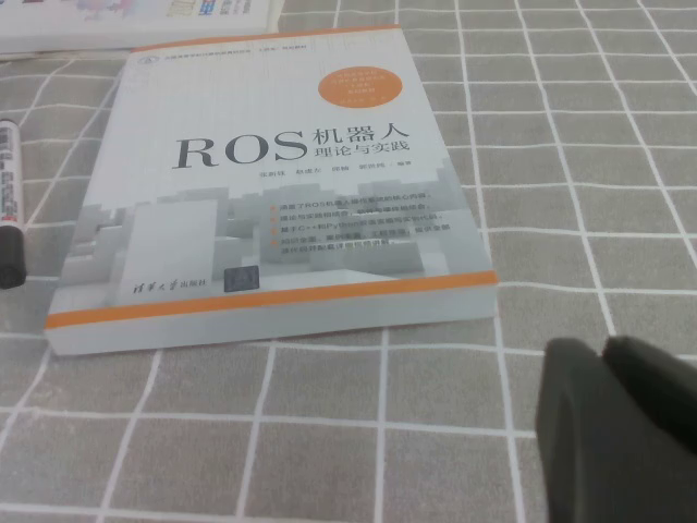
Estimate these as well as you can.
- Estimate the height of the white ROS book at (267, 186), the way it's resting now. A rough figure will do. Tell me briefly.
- Its top is 23 millimeters up.
